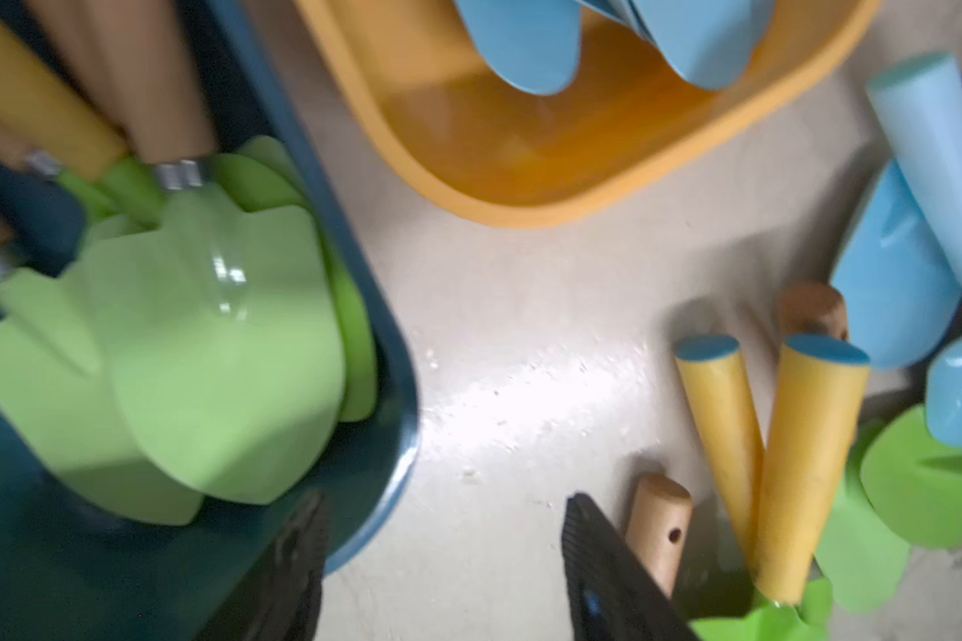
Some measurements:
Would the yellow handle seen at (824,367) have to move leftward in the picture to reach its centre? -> Yes
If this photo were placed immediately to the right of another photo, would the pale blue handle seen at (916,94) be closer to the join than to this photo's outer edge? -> No
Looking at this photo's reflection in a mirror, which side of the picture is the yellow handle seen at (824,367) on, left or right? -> Left
